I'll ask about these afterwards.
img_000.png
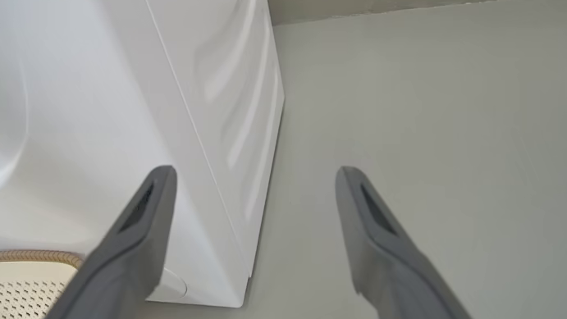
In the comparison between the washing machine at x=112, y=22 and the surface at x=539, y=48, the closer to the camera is the washing machine at x=112, y=22.
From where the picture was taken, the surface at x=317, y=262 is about 55.1 centimeters away.
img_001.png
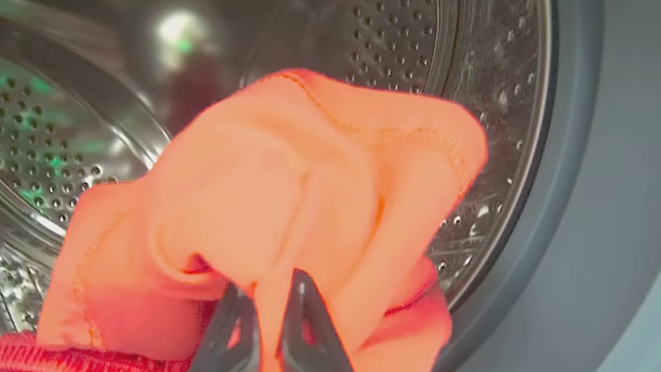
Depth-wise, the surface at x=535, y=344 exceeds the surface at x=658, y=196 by 2.3 centimeters.
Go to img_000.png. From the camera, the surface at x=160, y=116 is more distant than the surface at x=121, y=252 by 21.8 centimeters.
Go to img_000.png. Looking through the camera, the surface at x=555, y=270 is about 49.8 centimeters away.
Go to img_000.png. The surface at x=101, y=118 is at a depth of 28.7 centimeters.
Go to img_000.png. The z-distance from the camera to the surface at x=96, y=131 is 29.6 centimeters.
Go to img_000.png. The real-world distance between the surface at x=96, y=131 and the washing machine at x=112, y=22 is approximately 9.5 centimeters.
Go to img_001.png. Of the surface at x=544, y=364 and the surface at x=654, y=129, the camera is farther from the surface at x=544, y=364.
